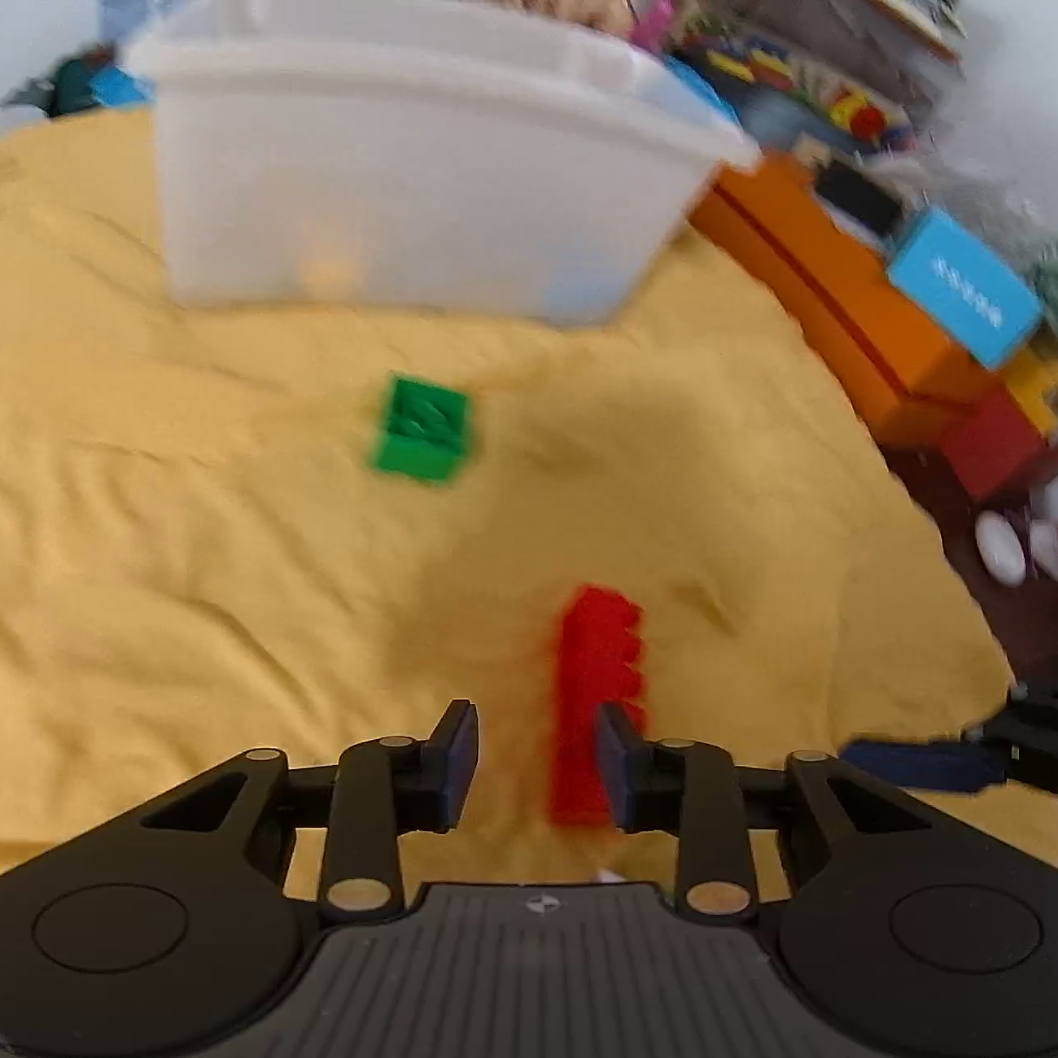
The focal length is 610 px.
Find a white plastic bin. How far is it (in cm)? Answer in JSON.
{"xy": [408, 188], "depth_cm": 21.1}
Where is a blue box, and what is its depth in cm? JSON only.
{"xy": [961, 286], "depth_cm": 27.9}
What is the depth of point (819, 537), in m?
0.278
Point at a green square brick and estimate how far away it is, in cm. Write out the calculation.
Location: (424, 428)
Opposite edges: (381, 420), (471, 443)
Size in pixels = sqrt((471 - 381)^2 + (443 - 420)^2) = 93 px
Real size ≈ 3.4 cm
Depth = focal length * real size / size in pixels = 610 * 3.4 / 93 = 22.3 cm
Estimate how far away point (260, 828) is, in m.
0.074
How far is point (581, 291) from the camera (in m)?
0.290
